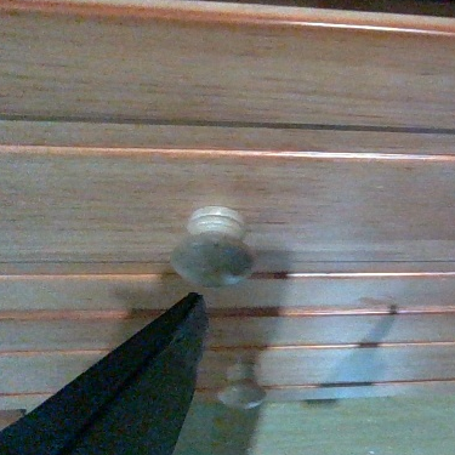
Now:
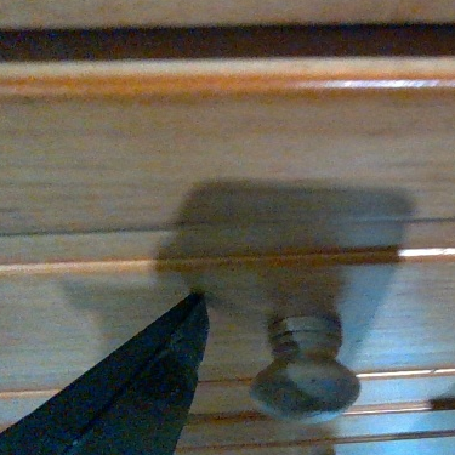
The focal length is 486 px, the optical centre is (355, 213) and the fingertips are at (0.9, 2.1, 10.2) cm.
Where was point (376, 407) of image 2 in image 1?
[284, 309]
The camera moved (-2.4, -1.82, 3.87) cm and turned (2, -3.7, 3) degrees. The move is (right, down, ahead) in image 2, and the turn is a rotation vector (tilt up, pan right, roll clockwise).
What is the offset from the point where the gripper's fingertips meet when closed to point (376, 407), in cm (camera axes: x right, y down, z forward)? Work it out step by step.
In image 1: (284, 309)
Lens distortion: small
Corrected for the turn = (284, 309) rotated by (-2, 3.7, -3) degrees = (321, 329)
Disparity in y = 329 - 407 = -78 px
Pixels from centre = 329 - 213 = 116 px
Depth = (focal length * move down - pixels from centre * move ahead) / disparity = (486 * (-1.82) - 116 * 3.87) / (-78) = (-884.52 - 448.92) / (-78) = -1333.44 / (-78) = 17.1 cm
Right of the camera = (x - centre x) * depth / focal length = (376 - 355) * 17.1 / 486 = 0.7 cm
Down from the camera = (y - centre y) * depth / focal length = (407 - 213) * 17.1 / 486 = 6.8 cm
From the fingertips = (right, down, depth) - fingertips = (0.7, 6.8, 17.1) - (0.9, 2.1, 10.2) = (-0.2, 4.7, 6.9) cm
Would the fingertips close on that exact spot? no
